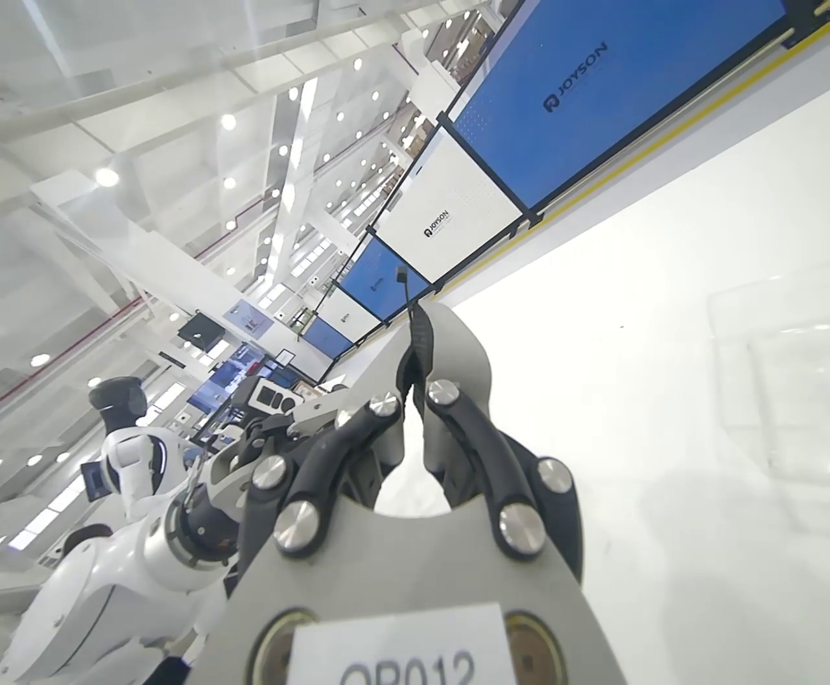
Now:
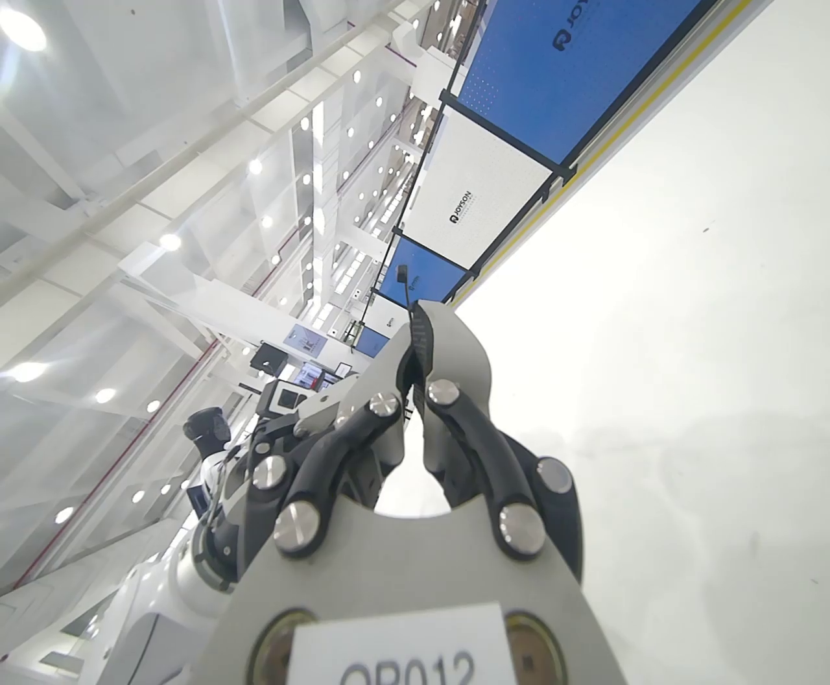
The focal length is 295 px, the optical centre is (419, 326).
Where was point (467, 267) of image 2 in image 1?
[431, 281]
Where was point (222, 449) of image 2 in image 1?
[133, 424]
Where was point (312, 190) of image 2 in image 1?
[287, 163]
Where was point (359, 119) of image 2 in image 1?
[351, 107]
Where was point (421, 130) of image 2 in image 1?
[410, 136]
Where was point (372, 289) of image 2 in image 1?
[333, 281]
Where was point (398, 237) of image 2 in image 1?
[370, 236]
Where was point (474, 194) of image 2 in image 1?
[451, 214]
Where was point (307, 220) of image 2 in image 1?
[275, 193]
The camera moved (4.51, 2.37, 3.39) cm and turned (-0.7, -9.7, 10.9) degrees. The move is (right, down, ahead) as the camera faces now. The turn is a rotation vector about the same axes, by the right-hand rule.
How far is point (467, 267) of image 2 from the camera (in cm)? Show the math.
Same point in image 1: (431, 281)
Lens distortion: small
Corrected for the turn = (431, 281) rotated by (0.7, 9.7, -10.9) degrees = (472, 270)
Shift in x = 472 - 467 = 5 px, too small to triangulate
Depth: about 319.5 cm
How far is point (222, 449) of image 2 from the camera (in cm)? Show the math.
Same point in image 1: (133, 424)
Lens distortion: too large to triangulate
Depth: about 156.5 cm
